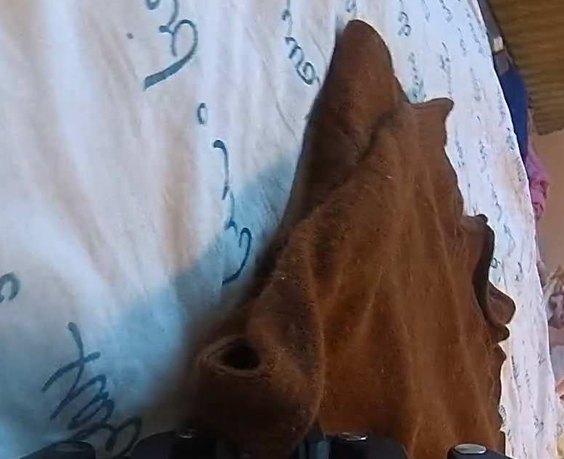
Pick the farther one: the surface at (90, 265) or the surface at (475, 85).
Answer: The surface at (475, 85).
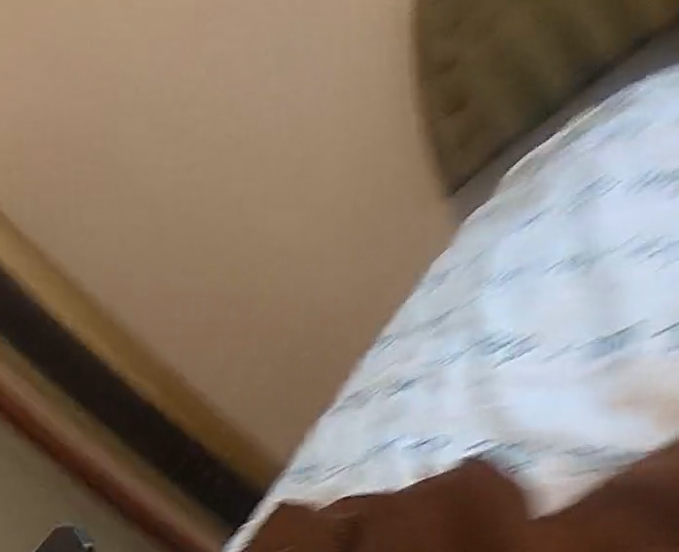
Pick the farther one: the surface at (380, 544) or the surface at (641, 10).
Answer: The surface at (641, 10).
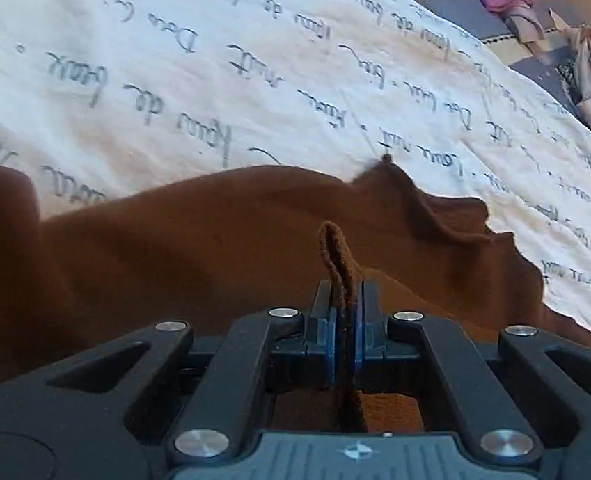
Pick the farther one: the surface at (170, 317) or the surface at (35, 423).
Answer: The surface at (170, 317).
